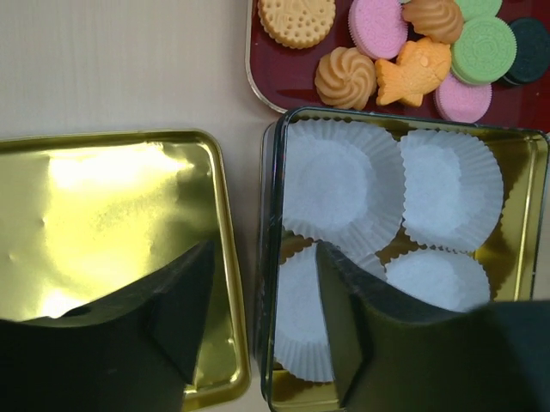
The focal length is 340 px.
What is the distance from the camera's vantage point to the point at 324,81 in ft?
0.687

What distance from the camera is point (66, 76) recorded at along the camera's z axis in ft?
0.625

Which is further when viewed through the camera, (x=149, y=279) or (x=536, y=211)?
(x=536, y=211)

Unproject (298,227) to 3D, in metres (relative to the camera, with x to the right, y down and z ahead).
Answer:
(0.014, 0.011, 0.226)

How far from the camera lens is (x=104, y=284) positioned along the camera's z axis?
20.4cm

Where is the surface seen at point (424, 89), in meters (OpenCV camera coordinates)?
(0.097, -0.080, 0.220)

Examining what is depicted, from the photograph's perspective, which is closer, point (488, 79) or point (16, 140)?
point (16, 140)

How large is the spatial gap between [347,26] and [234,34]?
74mm

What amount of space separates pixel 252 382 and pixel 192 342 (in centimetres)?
13.3

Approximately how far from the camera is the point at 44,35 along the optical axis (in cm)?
18.6

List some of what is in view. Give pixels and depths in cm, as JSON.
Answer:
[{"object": "cookies", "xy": [404, 51], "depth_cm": 21.4}, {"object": "gold lid", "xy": [112, 232], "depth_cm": 20.3}]

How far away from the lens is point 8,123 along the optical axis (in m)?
0.187

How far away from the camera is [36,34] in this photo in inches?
7.31

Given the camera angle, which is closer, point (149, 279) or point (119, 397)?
point (119, 397)

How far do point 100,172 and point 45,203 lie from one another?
3.6cm

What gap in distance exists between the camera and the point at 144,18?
0.644 feet

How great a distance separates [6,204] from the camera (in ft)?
0.621

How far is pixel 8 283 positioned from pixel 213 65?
0.580ft
